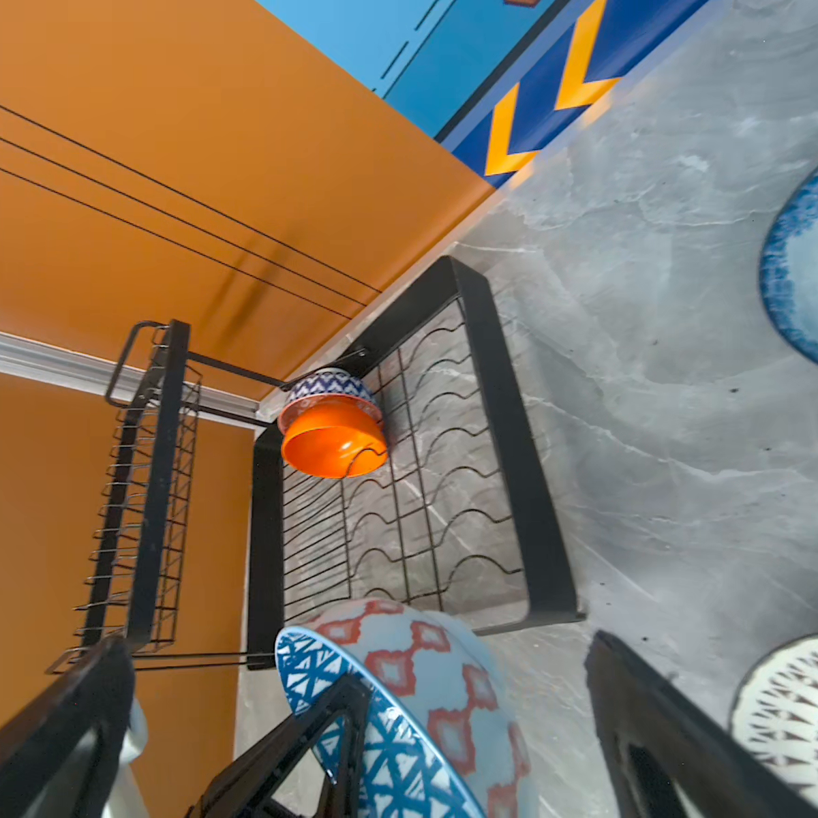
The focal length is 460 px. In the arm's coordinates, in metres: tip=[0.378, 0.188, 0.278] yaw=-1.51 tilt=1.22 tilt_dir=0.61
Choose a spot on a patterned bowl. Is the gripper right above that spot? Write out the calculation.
Patterned bowl: pixel (331, 386)
Going straight down, the gripper lands at: (781, 644)
Error right in the picture ~ -0.270 m
Error up in the picture ~ 0.224 m
Picture right, in the arm's axes = (cos(yaw), sin(yaw)) = (cos(-1.51), sin(-1.51)) = (0.061, -0.998)
Picture up, in the arm's axes = (-sin(yaw), cos(yaw)) = (0.998, 0.061)
Move = error right * picture right + error up * picture up = -0.270 * (0.061, -0.998) + 0.224 * (0.998, 0.061) = (0.207, 0.283) m
New position = tip + move = (0.378, 0.188) + (0.207, 0.283) = (0.585, 0.471) m
Length of the move = sqrt(0.207**2 + 0.283**2) = 0.351 m
Lined up (within 0.02 m)? 0.351 >= 0.02, so no
